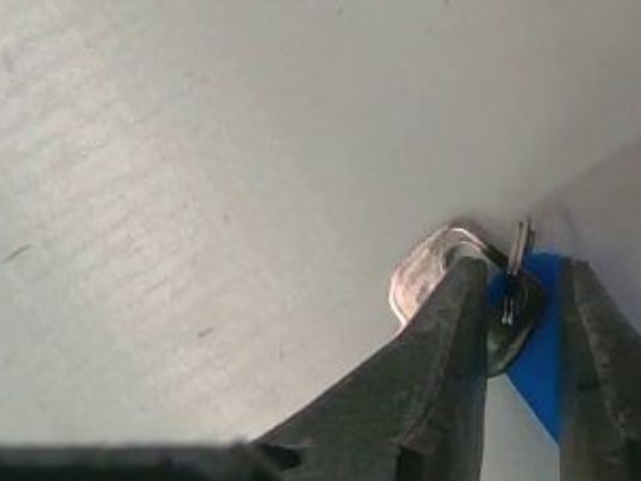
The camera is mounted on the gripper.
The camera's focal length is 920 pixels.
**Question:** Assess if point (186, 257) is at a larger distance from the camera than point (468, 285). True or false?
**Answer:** true

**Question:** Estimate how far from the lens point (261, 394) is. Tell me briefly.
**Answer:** Somewhere near 16.6 cm.

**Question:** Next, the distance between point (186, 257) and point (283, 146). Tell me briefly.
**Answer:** Roughly 2.5 cm.

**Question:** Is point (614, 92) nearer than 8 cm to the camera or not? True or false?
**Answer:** false

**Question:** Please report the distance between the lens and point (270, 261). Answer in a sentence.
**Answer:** The depth is 16.2 cm.

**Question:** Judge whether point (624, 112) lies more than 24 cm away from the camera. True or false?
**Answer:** false

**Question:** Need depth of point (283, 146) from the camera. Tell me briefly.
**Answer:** Roughly 15.8 cm.

